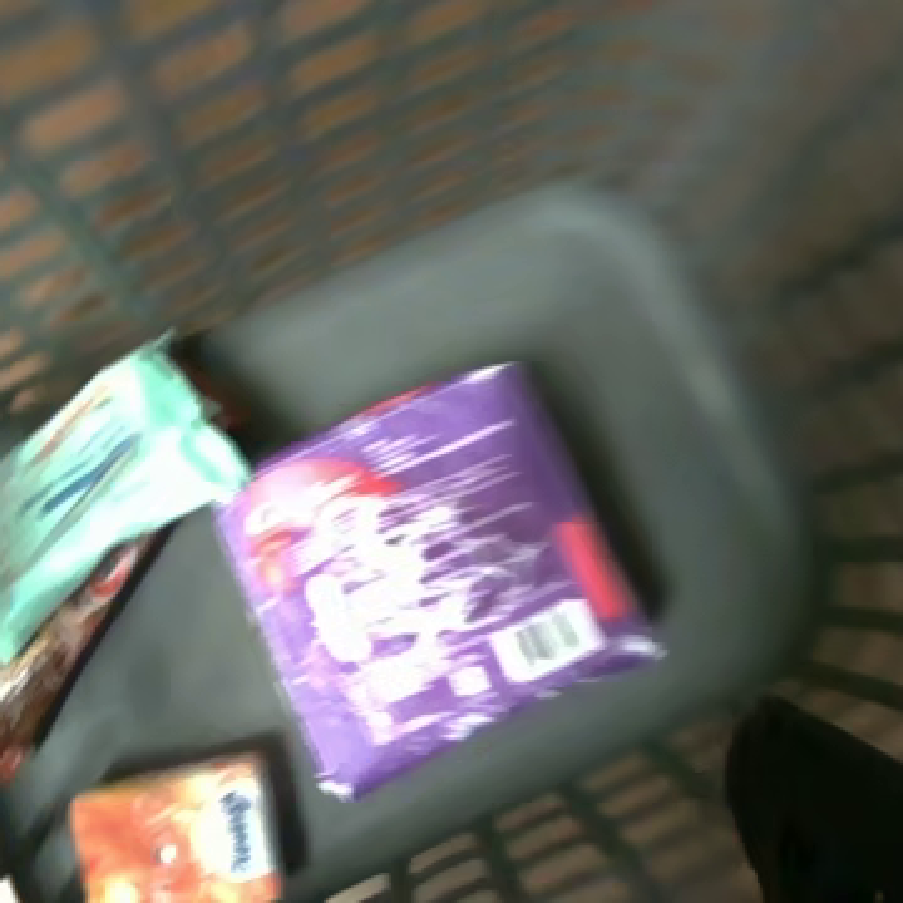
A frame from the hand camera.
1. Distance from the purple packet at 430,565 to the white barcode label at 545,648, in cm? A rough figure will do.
Close to 5 centimetres.
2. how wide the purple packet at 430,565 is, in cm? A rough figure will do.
12 centimetres
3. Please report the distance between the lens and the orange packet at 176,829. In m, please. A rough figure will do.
It's about 0.31 metres away.
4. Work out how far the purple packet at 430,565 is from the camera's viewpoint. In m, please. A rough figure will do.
0.29 metres.
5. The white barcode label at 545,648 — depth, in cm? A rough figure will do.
Approximately 28 centimetres.
